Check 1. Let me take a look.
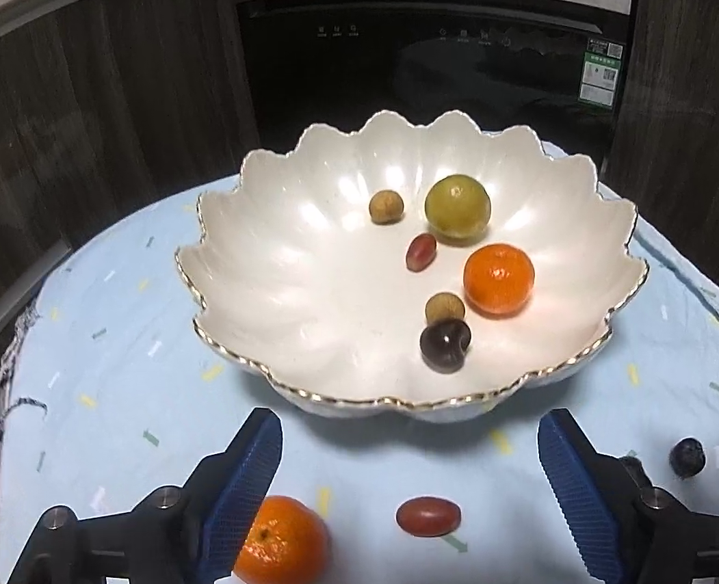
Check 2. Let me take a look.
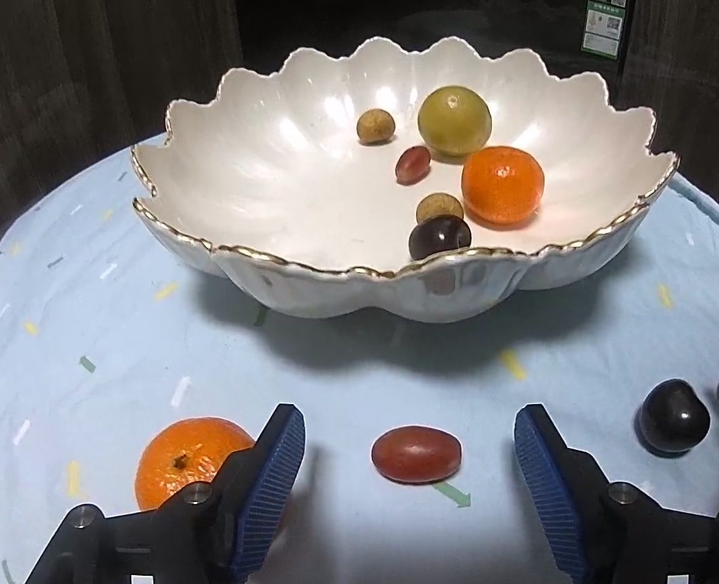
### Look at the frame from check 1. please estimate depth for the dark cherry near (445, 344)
21.7 cm

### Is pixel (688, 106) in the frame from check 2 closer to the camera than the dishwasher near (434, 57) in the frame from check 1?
Yep

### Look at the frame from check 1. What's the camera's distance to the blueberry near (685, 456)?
15.7 cm

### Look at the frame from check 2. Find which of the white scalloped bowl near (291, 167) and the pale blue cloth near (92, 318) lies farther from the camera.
The white scalloped bowl

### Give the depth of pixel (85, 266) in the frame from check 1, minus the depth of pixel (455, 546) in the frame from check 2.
24.0 cm

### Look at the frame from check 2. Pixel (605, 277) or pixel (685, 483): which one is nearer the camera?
Pixel (685, 483)

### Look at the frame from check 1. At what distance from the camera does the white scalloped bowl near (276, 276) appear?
29.1 cm

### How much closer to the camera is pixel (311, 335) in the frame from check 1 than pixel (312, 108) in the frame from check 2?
4.0 cm

